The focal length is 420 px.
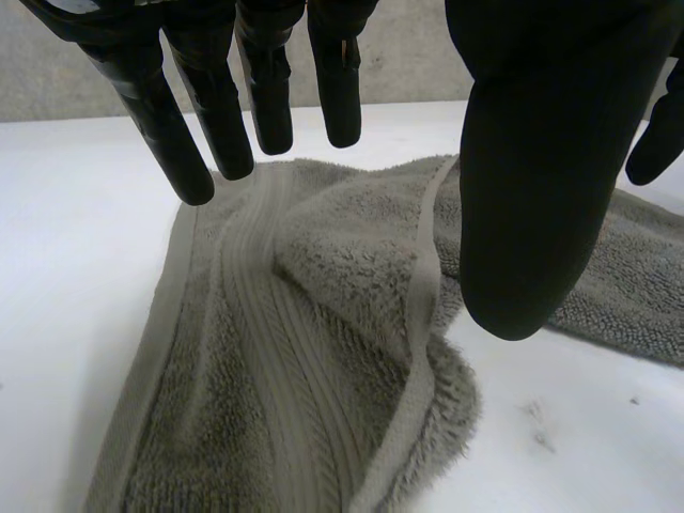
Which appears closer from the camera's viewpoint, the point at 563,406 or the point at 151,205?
the point at 563,406

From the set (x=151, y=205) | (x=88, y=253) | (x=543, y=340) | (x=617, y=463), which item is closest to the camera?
(x=617, y=463)

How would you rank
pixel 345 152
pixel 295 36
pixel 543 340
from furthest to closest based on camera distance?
pixel 295 36
pixel 345 152
pixel 543 340

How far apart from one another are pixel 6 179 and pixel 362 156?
1.194 feet

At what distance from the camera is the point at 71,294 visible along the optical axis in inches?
9.84

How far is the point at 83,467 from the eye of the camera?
165mm

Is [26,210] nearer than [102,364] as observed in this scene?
No

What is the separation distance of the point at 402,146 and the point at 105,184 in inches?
13.20

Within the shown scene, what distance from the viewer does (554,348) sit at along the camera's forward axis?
232mm

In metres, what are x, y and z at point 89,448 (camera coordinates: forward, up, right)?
(0.171, -0.078, -0.105)

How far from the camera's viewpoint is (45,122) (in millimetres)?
603

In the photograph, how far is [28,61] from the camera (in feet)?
1.880

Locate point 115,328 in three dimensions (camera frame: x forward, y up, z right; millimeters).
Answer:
(227, -37, -123)

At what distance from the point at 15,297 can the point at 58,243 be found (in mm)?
65

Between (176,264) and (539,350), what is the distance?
227mm

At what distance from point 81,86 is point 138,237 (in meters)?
0.446

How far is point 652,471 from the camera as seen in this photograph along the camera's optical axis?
18.2cm

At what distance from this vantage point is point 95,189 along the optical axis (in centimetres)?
38.8

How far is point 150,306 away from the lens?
241 mm

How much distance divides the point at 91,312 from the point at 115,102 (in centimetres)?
52.0

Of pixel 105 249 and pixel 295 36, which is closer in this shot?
pixel 105 249

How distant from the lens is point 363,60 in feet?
2.439

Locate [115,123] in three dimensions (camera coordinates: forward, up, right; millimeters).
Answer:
(606, 199, -331)
